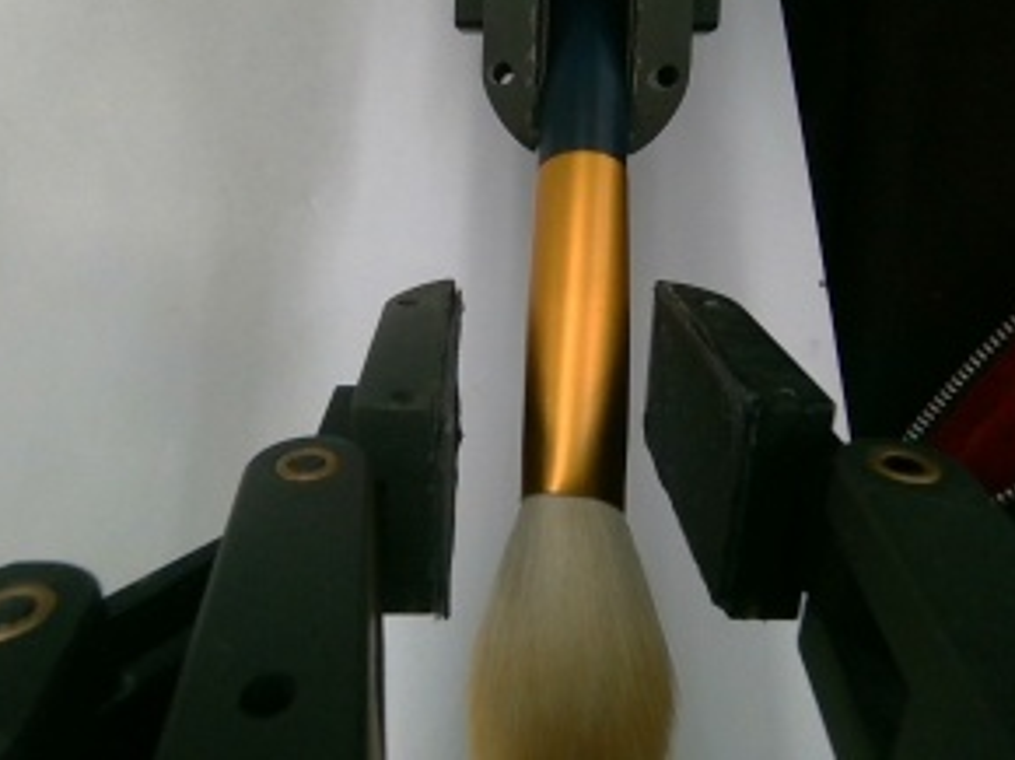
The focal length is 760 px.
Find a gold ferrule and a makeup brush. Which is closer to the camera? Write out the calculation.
Gold ferrule: pixel (579, 250), depth ≈ 10.8 cm
Makeup brush: pixel (568, 681), depth ≈ 8.0 cm
Comparison: 8.0 < 10.8
Closer: makeup brush
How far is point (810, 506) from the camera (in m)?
0.078
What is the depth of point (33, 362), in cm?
18.2
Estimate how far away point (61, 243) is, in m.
0.191
